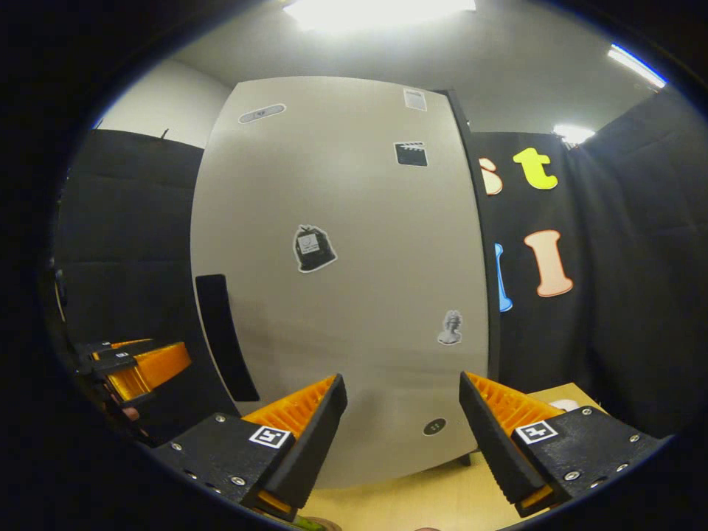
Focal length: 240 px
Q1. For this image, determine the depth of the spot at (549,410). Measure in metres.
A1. 0.059 meters

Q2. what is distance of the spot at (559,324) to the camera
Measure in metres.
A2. 0.631 meters

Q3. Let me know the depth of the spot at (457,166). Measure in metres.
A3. 0.265 meters

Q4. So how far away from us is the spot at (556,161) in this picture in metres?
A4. 0.743 meters

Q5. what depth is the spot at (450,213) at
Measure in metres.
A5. 0.252 meters

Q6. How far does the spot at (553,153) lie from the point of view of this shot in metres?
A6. 0.755 meters

